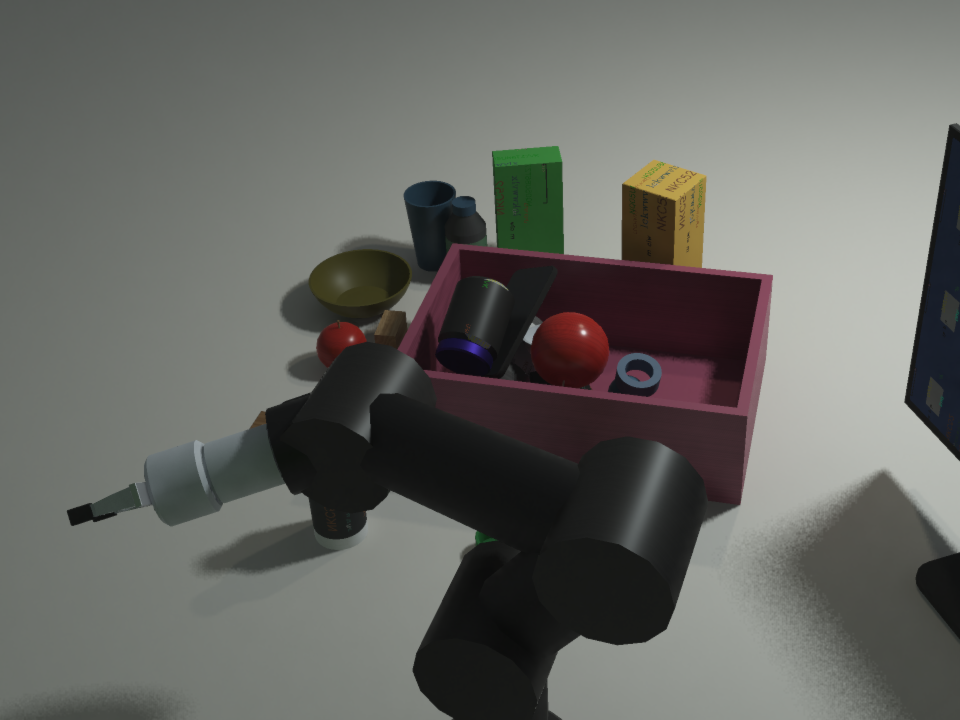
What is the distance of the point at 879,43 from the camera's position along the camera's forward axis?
7.746 feet

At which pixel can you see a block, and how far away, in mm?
[391, 328], 1720 mm

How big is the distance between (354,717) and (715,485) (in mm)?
451

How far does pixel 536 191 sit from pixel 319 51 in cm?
82.6

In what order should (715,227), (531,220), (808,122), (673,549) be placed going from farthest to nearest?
(808,122) → (715,227) → (531,220) → (673,549)

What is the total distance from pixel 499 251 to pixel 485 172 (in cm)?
42.5

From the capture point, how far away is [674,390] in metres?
1.640

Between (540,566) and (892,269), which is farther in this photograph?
(892,269)

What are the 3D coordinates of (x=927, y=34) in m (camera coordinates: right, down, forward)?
(0.752, -0.547, 2.379)

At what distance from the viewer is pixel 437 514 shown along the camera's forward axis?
1.497 meters

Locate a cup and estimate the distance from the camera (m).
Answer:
[429,220], 1.817 m

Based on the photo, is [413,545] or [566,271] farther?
[566,271]

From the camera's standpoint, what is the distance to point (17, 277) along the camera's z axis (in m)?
1.915

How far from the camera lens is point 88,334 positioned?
1.798 m

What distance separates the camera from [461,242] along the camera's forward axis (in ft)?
5.888

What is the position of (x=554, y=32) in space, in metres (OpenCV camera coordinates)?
(0.130, -0.570, 2.464)

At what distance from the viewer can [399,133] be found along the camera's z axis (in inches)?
86.31

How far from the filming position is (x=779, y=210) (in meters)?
1.952

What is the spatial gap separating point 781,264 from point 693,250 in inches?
8.55
